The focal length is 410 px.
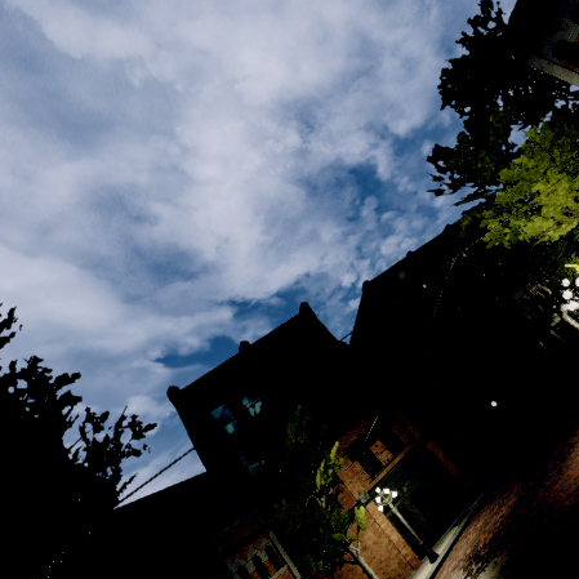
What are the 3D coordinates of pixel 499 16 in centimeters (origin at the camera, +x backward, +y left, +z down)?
(-1901, -1048, -1362)

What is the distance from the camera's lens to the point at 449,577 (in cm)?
1526

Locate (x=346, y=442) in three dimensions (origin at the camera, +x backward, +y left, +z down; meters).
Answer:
(-24.42, -3.41, 8.86)

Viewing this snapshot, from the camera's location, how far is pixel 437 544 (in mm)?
21090

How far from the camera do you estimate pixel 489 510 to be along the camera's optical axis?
18114 mm

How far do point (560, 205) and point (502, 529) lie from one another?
1112 centimetres

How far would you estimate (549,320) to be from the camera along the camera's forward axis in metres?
27.2

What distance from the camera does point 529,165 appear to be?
12.5 metres

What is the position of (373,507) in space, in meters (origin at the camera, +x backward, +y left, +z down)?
(-22.15, -4.50, 11.39)

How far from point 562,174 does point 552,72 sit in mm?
3181

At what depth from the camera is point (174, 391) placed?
2532 cm

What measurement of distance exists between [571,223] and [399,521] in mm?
17362

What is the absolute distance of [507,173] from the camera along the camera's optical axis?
42.3ft

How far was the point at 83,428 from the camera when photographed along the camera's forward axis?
37.5 feet

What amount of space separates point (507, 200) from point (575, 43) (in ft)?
16.1

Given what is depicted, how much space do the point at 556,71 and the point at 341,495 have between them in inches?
850

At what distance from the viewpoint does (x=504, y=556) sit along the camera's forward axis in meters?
11.9
